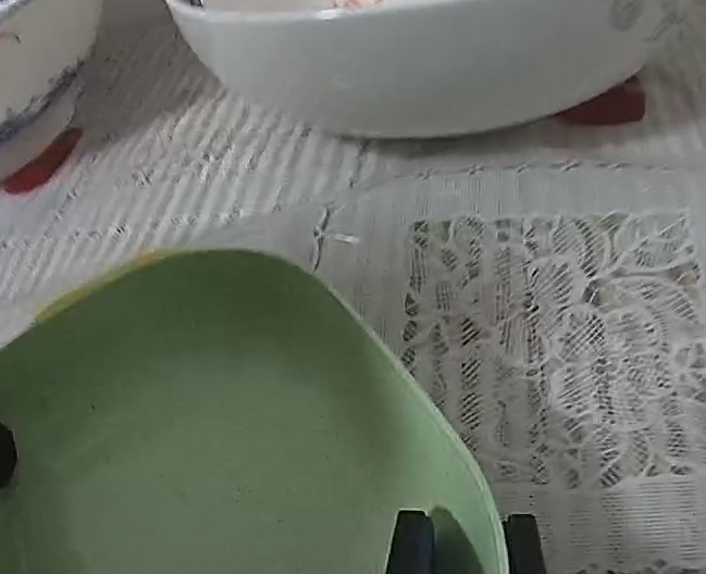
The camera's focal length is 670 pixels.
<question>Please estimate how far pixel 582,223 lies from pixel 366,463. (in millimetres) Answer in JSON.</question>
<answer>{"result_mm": 91}</answer>
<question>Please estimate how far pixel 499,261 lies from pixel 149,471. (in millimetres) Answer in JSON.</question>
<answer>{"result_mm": 109}</answer>
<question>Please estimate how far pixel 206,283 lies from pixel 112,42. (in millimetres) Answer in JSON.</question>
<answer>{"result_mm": 282}</answer>
